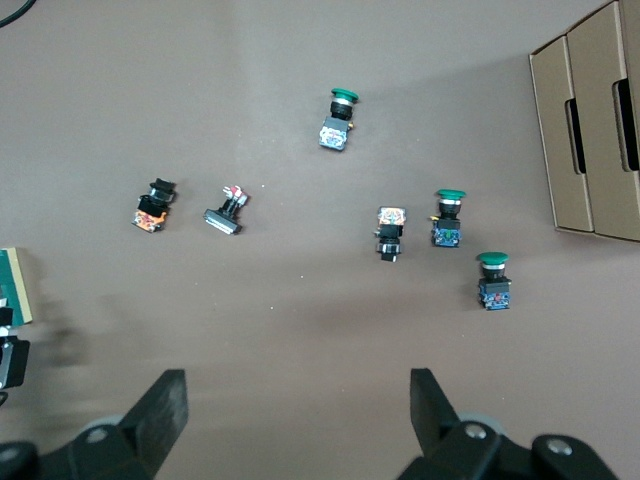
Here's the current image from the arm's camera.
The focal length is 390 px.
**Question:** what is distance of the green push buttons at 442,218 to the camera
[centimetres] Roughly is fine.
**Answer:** Looks like 54 centimetres.

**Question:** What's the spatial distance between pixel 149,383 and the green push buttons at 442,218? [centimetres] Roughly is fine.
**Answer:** 52 centimetres or so.

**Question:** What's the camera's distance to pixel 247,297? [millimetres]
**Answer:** I'd say 585 millimetres.

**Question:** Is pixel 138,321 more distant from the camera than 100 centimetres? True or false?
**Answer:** False

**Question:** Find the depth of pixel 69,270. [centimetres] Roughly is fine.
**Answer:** Looks like 59 centimetres.

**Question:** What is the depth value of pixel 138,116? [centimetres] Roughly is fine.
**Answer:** It's roughly 56 centimetres from the lens.

